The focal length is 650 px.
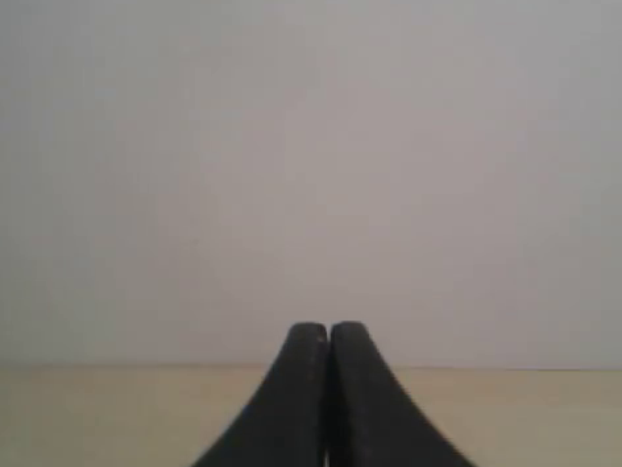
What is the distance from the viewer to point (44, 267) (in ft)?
2.249

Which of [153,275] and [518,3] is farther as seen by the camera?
[153,275]

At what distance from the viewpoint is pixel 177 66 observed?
1.848 feet

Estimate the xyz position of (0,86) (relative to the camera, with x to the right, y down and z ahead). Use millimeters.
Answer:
(-281, -134, 592)

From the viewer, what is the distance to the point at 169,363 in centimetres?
73.0

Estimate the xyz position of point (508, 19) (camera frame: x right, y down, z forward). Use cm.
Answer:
(15.9, -17.2, 51.2)

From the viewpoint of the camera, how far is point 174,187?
0.619m

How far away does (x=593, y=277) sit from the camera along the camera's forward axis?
0.612 metres

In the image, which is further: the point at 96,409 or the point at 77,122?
the point at 96,409

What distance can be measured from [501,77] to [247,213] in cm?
26.2

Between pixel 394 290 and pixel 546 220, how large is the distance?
158mm

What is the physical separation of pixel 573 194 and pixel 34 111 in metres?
0.495

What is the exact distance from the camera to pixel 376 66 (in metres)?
0.541

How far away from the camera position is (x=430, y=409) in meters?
0.648

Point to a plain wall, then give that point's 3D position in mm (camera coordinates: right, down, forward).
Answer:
(328, 98), at (15, -118, 559)

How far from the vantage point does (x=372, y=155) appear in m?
0.578

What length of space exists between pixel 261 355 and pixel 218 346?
4.8cm
